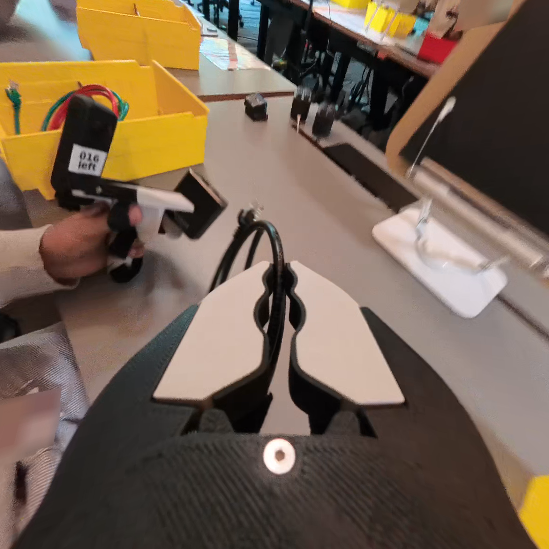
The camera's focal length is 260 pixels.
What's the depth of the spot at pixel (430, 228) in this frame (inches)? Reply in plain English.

Close to 20.5 in.

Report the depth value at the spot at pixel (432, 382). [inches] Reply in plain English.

Maybe 2.7 in.

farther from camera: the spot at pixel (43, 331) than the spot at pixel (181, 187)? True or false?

true

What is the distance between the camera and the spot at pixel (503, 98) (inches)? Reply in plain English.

The camera is 12.0 in from the spot at pixel (503, 98).

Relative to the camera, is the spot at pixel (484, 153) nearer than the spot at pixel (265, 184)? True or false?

true

